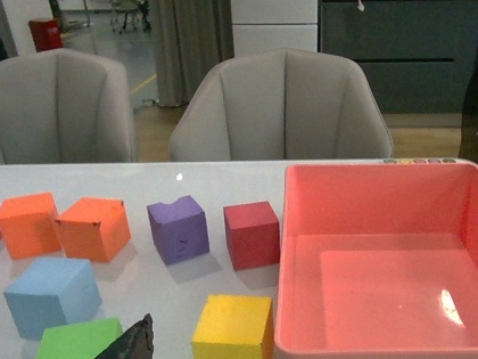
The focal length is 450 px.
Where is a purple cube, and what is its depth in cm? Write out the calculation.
Position in the image: (179, 230)
Edges: (173, 203), (187, 259)
Span in the image = √((187 − 173)² + (259 − 203)²) = 58 px
Real span ≈ 7.3 cm
Distance = focal length × real span / span in the image = 450 × 7.3 / 58 = 56.6 cm
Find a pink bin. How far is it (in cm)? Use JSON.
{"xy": [417, 275], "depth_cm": 55.3}
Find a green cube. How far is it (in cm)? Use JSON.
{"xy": [68, 347], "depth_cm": 36.6}
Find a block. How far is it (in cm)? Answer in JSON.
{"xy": [232, 341], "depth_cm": 37.6}
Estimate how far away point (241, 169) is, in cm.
84.5
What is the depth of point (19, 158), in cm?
105.6
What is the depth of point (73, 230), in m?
0.564
